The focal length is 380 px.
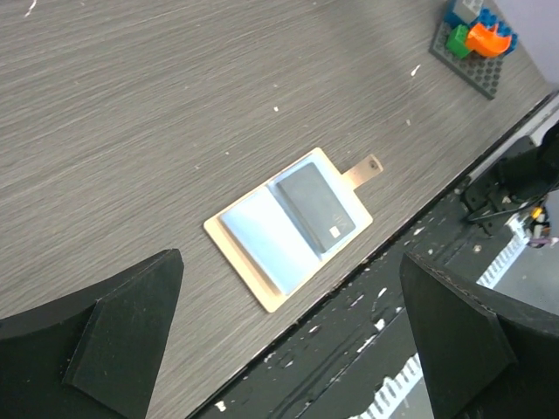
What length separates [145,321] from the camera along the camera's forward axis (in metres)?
0.114

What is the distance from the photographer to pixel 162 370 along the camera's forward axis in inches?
12.10

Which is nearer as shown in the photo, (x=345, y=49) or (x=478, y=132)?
(x=345, y=49)

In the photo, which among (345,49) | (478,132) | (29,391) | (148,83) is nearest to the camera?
(29,391)

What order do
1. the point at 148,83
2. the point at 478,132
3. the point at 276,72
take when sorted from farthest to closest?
the point at 478,132
the point at 276,72
the point at 148,83

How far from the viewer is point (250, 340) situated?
0.339 meters

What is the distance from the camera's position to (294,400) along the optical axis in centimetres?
33.8

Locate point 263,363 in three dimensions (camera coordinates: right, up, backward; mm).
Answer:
(-14, -138, -337)

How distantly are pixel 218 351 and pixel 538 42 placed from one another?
2.455 ft

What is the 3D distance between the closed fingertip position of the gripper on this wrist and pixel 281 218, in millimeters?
222

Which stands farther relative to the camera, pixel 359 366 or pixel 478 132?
pixel 478 132

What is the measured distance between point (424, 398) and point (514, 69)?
543mm

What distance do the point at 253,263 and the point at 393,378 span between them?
188mm

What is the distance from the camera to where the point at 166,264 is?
13.2cm

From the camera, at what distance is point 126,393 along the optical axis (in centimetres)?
10.2

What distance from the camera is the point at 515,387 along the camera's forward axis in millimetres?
70

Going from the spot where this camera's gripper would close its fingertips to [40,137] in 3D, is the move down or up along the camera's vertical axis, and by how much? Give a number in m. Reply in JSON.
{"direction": "up", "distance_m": 0.079}

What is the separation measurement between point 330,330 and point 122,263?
202 mm

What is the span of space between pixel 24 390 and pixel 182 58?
374 millimetres

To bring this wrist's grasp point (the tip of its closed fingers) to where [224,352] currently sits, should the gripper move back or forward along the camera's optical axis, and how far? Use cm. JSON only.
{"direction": "forward", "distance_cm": 17.9}

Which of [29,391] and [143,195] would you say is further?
[143,195]

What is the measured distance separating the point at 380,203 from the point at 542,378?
1.244 feet

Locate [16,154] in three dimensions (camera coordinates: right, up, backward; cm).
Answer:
(-21.1, 4.4, -31.0)

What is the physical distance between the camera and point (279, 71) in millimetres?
427

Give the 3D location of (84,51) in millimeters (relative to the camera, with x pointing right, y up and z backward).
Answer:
(-178, 145, -352)

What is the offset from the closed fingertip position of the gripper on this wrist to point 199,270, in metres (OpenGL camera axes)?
(-0.074, -0.035, -0.190)

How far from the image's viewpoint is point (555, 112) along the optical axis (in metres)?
0.623
